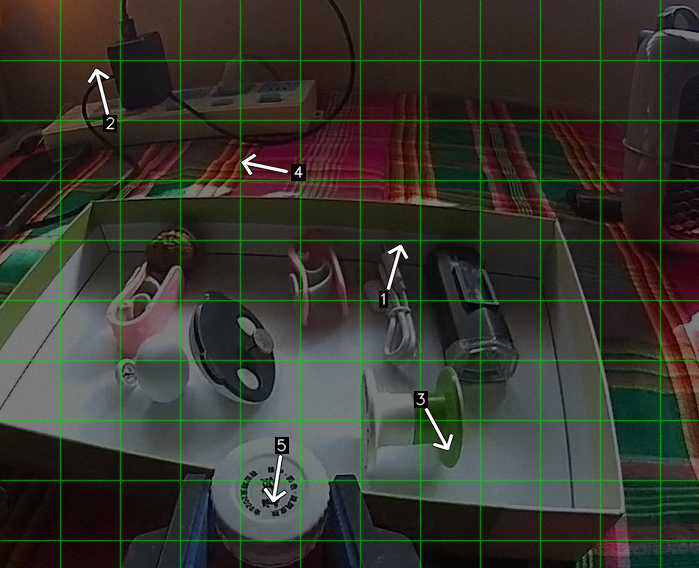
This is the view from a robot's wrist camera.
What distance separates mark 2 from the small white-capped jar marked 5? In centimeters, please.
Mark 2 and the small white-capped jar marked 5 sit about 56.8 cm from each other.

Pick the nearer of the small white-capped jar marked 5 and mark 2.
The small white-capped jar marked 5 and mark 2 differ in depth, and the closer of them is the small white-capped jar marked 5.

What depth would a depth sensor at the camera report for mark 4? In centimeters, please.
The distance between the camera and mark 4 comes out to 35.7 cm.

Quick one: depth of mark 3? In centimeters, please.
In this image, the depth of mark 3 is roughly 15.6 cm.

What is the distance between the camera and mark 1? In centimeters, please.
Looking through the camera, mark 1 is about 24.8 cm away.

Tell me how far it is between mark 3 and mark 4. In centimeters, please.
distance from mark 3 to mark 4 is roughly 26.6 cm

